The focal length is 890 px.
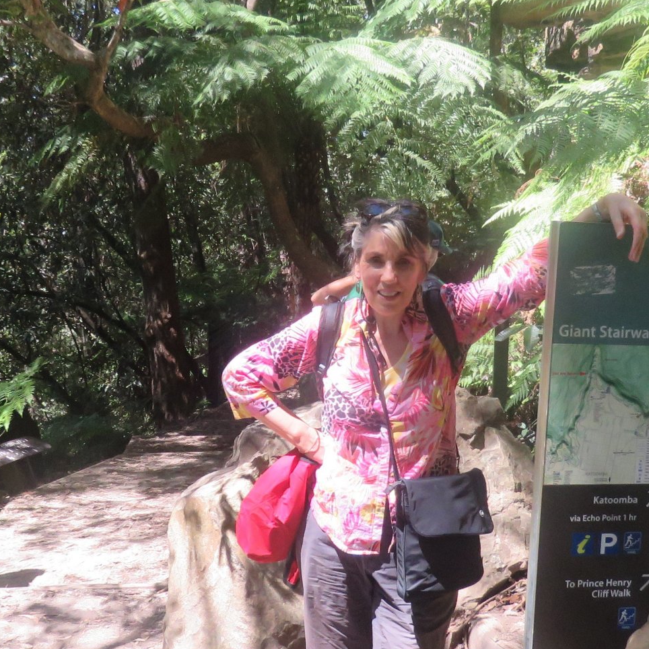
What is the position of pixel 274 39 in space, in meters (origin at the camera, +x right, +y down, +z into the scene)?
(-0.31, -1.78, 5.63)

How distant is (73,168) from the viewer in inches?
294

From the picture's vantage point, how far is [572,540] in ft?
7.55

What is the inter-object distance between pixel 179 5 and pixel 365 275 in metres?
3.85

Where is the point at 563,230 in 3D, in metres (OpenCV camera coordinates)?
(0.59, -0.23, 2.23)

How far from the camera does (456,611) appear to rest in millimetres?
3941

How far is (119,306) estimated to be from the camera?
14.7m

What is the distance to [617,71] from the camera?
491cm

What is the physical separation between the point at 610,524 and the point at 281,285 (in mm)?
10238

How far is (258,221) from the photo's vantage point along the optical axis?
44.3 feet

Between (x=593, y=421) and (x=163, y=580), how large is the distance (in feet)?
9.98

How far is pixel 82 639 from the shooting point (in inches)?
158

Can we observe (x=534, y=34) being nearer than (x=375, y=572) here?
No

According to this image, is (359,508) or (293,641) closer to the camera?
(359,508)

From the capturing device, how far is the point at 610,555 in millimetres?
2323

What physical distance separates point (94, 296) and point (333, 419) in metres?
12.0

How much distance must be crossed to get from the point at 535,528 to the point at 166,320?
8579 mm

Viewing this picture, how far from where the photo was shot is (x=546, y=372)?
89.4 inches

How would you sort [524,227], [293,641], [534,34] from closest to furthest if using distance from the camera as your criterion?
[293,641], [524,227], [534,34]

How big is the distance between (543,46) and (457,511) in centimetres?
874

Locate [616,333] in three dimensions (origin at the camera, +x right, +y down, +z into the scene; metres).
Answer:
(0.75, 0.02, 2.29)

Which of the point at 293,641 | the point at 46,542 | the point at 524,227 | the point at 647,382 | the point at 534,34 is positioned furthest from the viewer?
the point at 534,34

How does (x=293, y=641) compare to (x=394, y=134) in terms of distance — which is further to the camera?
(x=394, y=134)
